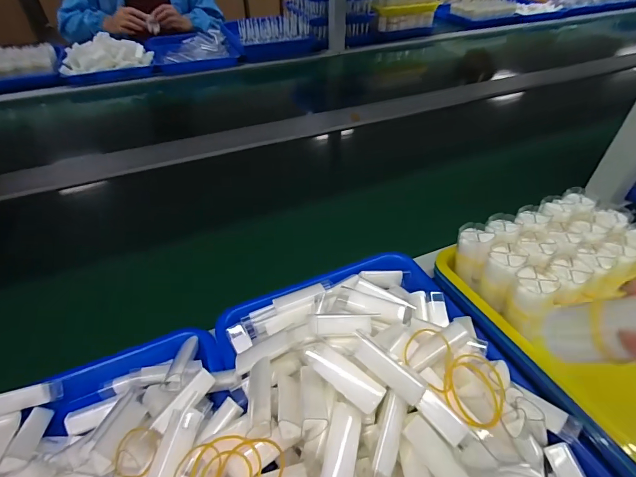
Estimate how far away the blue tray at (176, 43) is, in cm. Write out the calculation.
Edges: (153, 59), (238, 44)
Physical span ≈ 26.8 cm
Apparent span = √((238 - 153)² + (59 - 44)²) = 86 px
Focal length ≈ 370 px
Depth = focal length · physical span / apparent span = 370 · 26.8 / 86 = 115.3 cm
